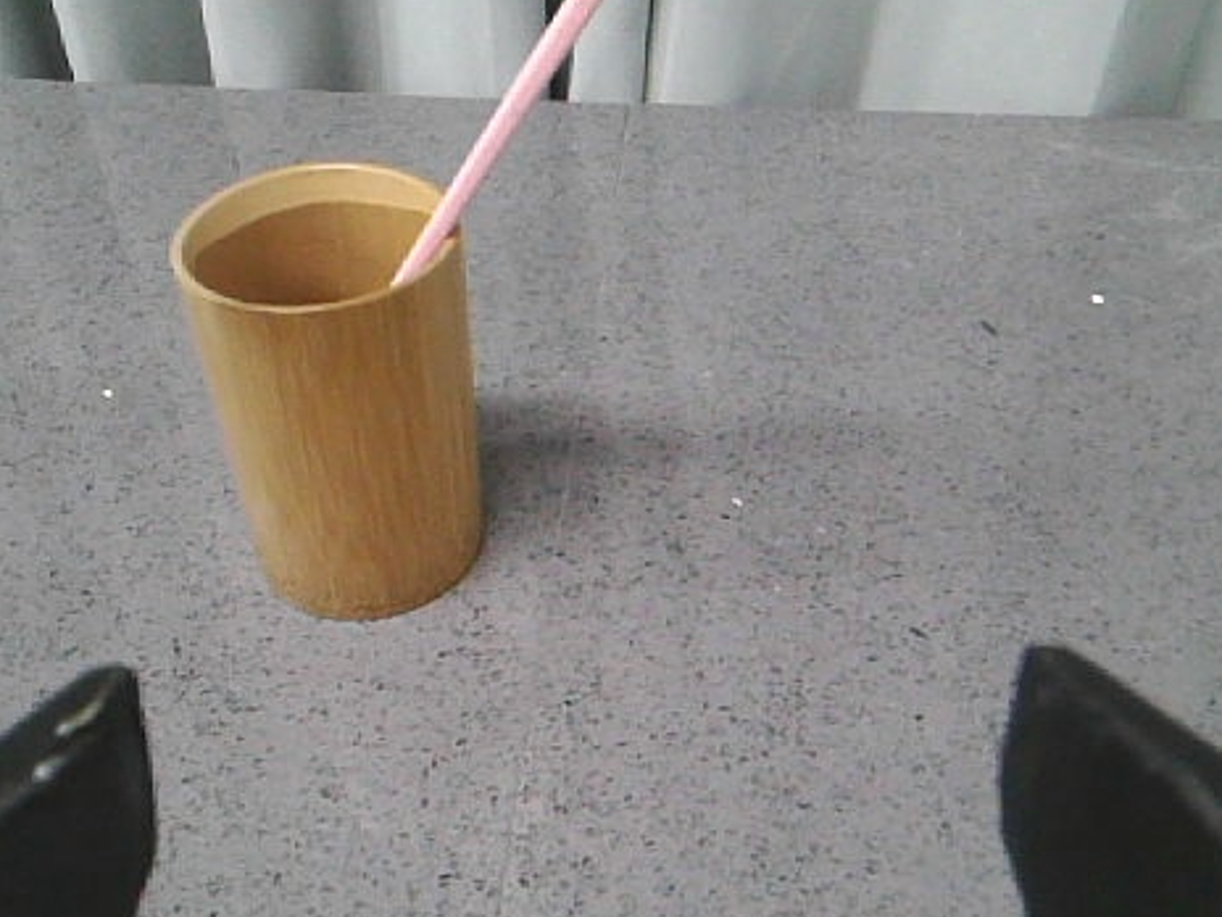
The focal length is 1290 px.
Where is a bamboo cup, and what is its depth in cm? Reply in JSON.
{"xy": [338, 375], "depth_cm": 35.9}
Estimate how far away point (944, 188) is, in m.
0.630
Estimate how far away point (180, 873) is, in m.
0.363
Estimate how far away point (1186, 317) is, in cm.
54.9
